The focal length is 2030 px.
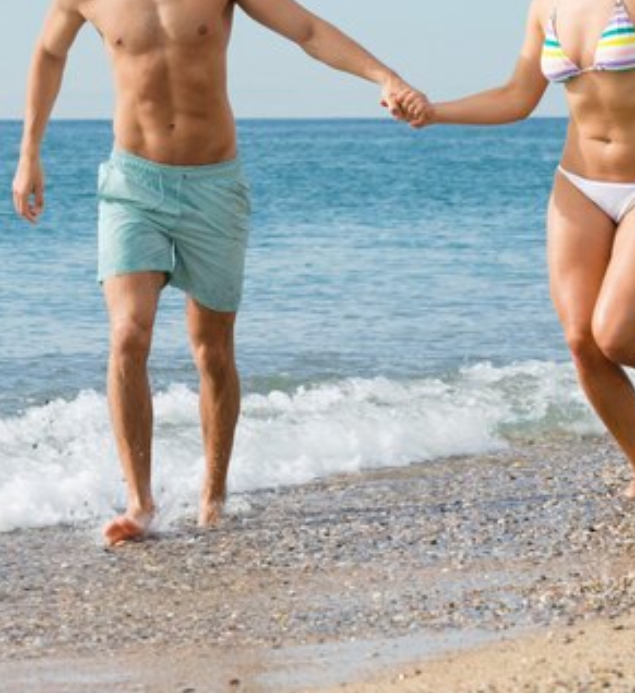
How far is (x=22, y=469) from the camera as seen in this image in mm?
9266

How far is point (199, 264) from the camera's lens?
7.28 meters

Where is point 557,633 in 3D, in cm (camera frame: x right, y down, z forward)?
(63, 75, 539)

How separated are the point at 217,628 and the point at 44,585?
111cm

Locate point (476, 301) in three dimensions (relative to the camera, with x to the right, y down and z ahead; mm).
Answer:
(1379, -389, 17765)

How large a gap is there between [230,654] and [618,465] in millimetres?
3806

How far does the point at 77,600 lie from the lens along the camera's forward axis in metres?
6.48

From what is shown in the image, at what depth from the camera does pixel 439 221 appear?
30.5 metres

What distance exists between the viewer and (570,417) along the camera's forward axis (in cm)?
1113

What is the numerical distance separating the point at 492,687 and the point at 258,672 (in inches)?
34.2

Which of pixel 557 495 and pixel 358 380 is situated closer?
pixel 557 495

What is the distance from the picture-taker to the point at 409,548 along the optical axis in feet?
23.1

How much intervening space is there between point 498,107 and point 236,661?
2.41 metres

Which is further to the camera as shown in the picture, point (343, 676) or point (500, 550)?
point (500, 550)

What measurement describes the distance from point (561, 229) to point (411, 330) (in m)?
8.32

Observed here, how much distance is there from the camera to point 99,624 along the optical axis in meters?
6.08

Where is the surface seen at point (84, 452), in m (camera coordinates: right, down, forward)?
(-1.12, 0.51, 9.76)

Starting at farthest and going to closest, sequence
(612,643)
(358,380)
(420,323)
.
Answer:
1. (420,323)
2. (358,380)
3. (612,643)

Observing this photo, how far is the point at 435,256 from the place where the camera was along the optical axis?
23405 mm

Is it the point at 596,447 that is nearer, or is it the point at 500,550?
the point at 500,550

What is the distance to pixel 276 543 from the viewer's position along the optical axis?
723 centimetres

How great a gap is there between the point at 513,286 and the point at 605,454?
974 centimetres

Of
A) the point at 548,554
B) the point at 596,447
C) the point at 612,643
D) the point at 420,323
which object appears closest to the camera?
the point at 612,643
